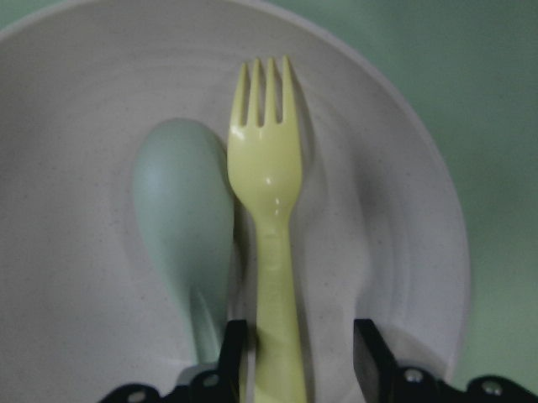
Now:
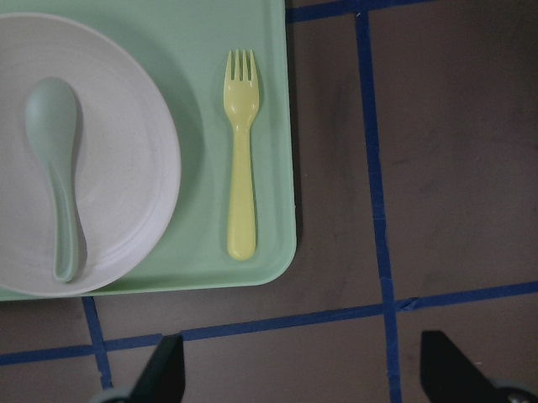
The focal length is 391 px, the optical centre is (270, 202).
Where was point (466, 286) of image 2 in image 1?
out of view
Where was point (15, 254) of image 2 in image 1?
out of view
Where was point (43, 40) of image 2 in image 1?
[163, 46]
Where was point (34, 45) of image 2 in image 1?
[144, 58]
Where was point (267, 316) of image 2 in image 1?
out of view
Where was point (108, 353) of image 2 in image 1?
out of view
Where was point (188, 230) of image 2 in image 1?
hidden
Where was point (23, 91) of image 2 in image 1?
[123, 151]
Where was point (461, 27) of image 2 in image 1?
out of view
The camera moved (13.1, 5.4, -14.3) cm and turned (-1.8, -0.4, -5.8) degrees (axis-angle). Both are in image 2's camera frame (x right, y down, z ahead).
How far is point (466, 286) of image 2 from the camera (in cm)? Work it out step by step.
Match in image 1: out of view, so can't triangulate
Depth ≈ 32.4 cm
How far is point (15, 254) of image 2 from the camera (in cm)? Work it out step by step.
Match in image 1: out of view, so can't triangulate
Depth ≈ 30.6 cm
